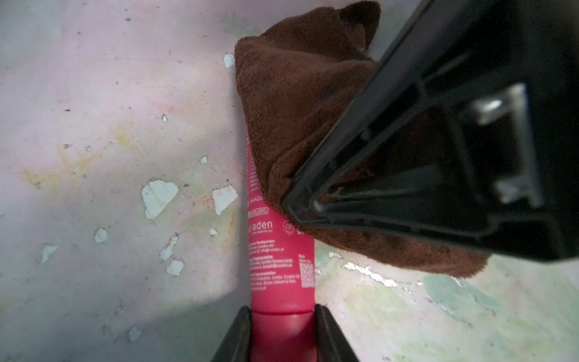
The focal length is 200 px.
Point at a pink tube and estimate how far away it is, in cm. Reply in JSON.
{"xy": [282, 274], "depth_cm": 8.7}
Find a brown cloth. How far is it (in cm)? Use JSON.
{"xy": [278, 76], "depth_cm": 11.0}
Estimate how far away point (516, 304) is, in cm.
12.1
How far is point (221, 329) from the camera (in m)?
0.10
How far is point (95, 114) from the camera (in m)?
0.12
